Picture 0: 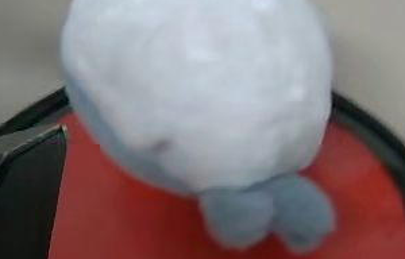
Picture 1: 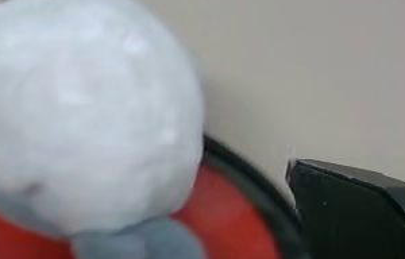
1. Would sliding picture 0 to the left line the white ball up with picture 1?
Yes
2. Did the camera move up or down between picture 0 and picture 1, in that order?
Up
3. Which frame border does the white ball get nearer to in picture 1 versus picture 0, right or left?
Left
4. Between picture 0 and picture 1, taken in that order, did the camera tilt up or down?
Up
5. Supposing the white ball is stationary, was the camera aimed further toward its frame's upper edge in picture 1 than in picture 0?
Yes
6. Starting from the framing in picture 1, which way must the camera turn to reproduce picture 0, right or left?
Left
